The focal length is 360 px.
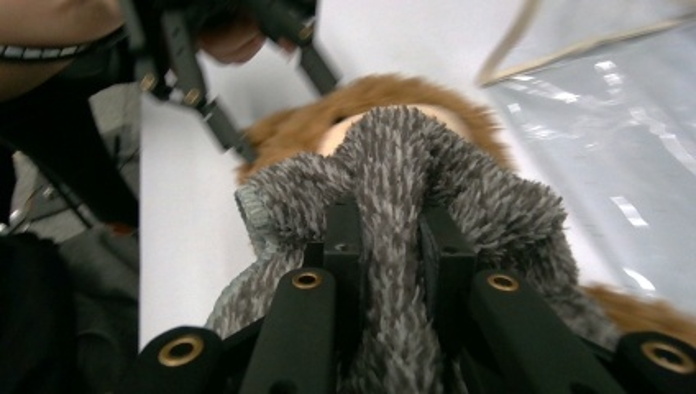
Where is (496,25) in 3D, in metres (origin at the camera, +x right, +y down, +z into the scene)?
(0.146, -0.168, 0.348)

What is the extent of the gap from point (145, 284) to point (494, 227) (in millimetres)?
243

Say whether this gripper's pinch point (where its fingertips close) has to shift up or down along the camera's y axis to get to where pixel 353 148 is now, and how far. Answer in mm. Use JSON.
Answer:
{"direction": "up", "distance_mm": 23}

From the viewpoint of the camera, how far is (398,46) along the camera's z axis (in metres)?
0.35

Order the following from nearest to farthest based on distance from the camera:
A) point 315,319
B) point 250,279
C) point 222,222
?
point 315,319 < point 250,279 < point 222,222

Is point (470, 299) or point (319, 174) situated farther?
point (319, 174)

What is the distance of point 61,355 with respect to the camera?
0.26 metres

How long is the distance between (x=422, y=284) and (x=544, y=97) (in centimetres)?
27.0

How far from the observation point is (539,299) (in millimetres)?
63

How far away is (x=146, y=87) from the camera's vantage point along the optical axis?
0.573ft

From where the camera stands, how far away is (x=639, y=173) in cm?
23.6

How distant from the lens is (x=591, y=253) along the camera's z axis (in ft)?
0.70

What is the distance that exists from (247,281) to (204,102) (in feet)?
0.40

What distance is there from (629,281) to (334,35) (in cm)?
33.0

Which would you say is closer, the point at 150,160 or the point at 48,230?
the point at 150,160

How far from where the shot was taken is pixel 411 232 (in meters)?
0.09

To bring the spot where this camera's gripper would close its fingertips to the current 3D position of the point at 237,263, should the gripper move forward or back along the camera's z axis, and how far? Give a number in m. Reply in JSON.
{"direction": "forward", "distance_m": 0.134}

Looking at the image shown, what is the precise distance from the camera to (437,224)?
0.08 meters

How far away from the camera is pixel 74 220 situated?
1191 millimetres

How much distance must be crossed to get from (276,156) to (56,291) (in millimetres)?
252

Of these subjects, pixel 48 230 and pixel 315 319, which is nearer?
pixel 315 319

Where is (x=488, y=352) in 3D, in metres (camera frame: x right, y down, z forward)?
(0.025, 0.027, 0.063)

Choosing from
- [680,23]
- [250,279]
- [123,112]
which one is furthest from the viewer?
[123,112]

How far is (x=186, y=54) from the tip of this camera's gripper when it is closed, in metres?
0.14

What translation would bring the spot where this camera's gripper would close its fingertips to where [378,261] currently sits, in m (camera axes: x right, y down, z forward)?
(-0.002, 0.008, -0.030)

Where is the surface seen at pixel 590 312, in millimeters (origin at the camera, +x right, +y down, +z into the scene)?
(60, 29, 88)

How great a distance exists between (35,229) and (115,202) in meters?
1.00
